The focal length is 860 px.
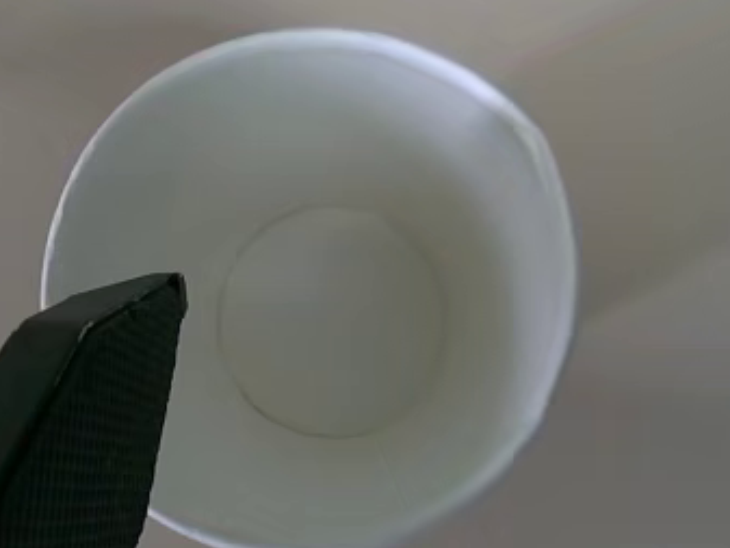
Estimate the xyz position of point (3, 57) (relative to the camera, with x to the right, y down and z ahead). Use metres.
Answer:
(-0.094, -0.057, 0.220)

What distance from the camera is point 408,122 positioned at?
14.1 cm

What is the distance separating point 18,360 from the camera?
2.89 inches

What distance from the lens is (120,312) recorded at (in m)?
0.08

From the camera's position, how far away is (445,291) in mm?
204

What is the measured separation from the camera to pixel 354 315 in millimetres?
208

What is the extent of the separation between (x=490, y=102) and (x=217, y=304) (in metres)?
0.10

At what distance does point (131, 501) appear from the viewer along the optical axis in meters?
0.09

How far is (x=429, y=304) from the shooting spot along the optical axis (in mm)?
208

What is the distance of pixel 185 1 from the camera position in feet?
0.72

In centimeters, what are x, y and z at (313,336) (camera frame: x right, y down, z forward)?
(-1.2, 1.5, 20.8)

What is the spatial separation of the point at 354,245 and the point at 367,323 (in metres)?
0.02

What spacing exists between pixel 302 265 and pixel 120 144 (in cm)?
8.5

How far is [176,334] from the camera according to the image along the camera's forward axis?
0.10m

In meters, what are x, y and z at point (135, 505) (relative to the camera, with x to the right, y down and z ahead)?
(-0.024, 0.024, 0.089)

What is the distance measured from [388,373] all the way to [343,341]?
0.044 feet
